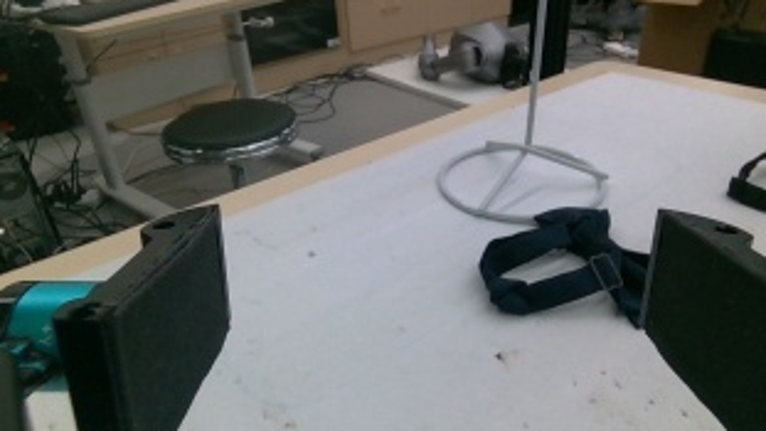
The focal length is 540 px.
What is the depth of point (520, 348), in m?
0.285
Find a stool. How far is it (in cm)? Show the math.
Location: (235, 129)
Edge pixels: (163, 142), (291, 142)
Size in pixels = 291 − 163 = 128 px
Real size ≈ 27.9 cm
Depth = focal length × real size ÷ size in pixels = 540 × 27.9 ÷ 128 = 117.7 cm
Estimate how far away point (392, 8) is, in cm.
301.6
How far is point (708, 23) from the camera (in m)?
2.020
